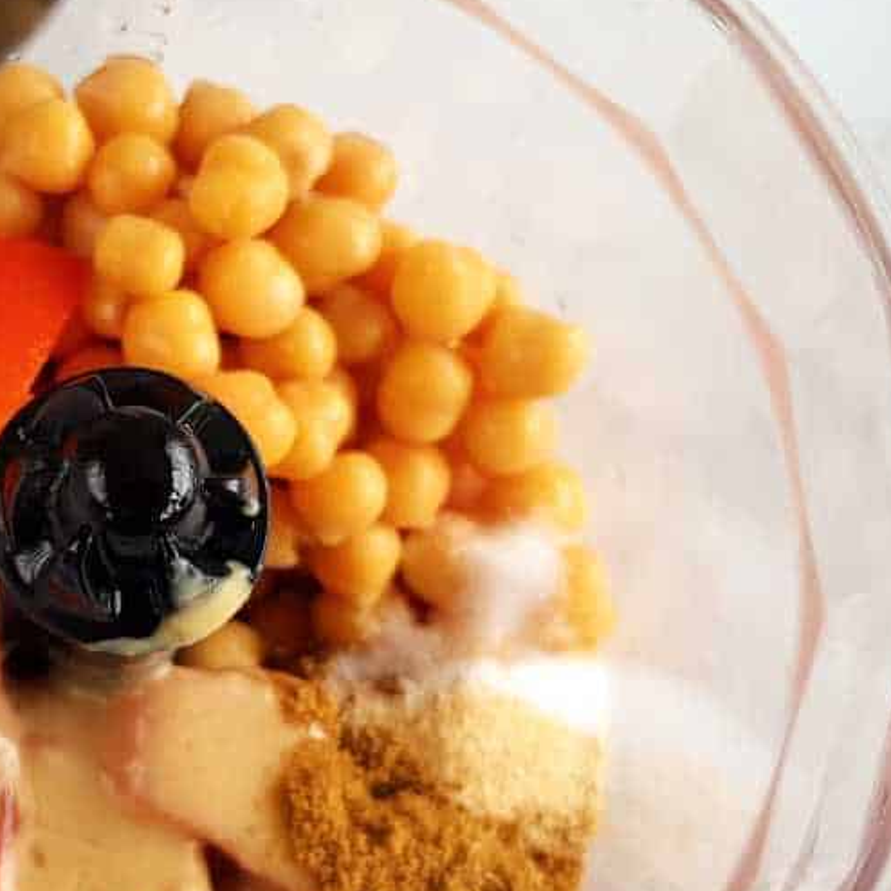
width of the black plastic blade cap (millimetres)	23
depth at the black plastic blade cap (millimetres)	268
